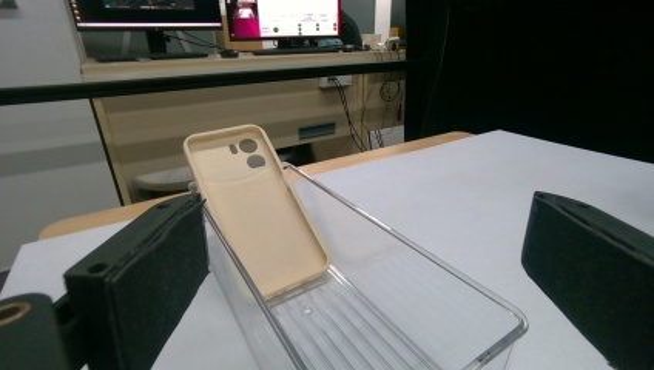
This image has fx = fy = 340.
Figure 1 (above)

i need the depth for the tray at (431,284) 19.4 centimetres
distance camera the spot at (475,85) 157.1 centimetres
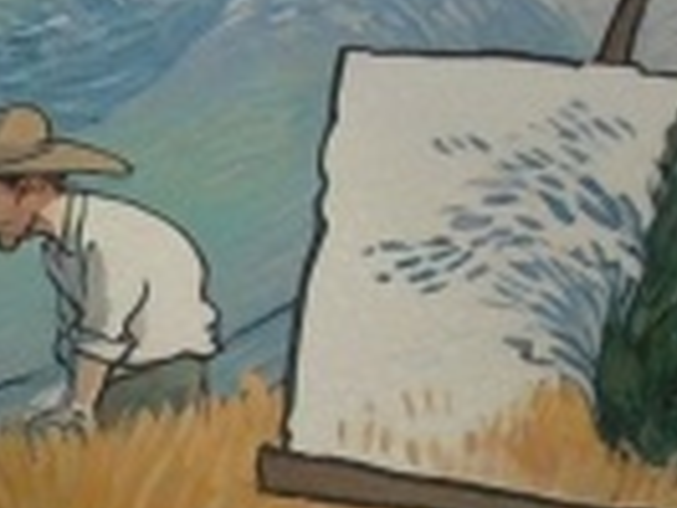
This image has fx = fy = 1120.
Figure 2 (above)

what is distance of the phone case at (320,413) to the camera 8.2 centimetres
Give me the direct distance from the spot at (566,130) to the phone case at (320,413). 3.0 centimetres
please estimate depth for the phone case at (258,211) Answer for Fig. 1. 29.5 centimetres
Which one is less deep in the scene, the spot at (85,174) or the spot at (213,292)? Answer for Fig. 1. the spot at (213,292)
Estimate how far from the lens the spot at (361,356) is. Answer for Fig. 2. 8.4 centimetres
